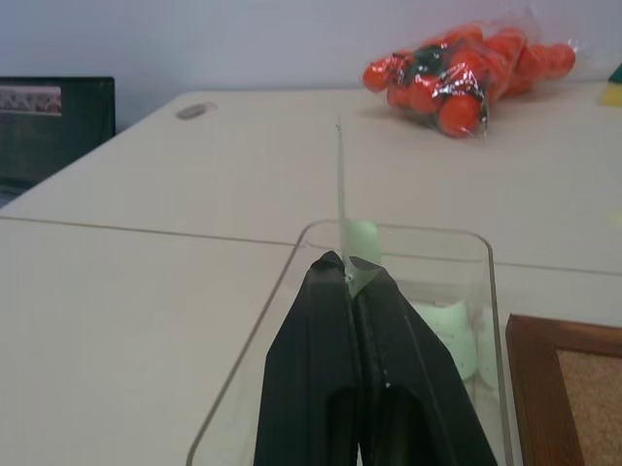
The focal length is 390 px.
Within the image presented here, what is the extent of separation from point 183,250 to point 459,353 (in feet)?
0.71

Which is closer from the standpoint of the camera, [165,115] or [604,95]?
[604,95]

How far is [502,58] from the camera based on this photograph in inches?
16.13

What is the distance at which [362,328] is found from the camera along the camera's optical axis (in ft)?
0.22

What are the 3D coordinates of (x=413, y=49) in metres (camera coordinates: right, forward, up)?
(0.117, 0.436, 0.214)

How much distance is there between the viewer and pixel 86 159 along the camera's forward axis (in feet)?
1.60

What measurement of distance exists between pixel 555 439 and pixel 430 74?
0.37m

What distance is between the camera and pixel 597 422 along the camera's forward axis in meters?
0.16

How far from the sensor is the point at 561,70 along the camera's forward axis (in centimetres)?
46.1

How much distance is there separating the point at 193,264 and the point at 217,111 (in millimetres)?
364

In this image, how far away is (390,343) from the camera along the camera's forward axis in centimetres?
6.4

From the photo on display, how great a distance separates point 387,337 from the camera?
0.212 feet

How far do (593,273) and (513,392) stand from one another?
4.57 inches

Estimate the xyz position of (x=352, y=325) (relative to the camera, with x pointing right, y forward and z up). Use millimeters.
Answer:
(7, 68, -16)

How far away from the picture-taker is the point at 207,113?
579 millimetres

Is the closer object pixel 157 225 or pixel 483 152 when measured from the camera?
pixel 157 225

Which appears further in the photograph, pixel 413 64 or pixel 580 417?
pixel 413 64
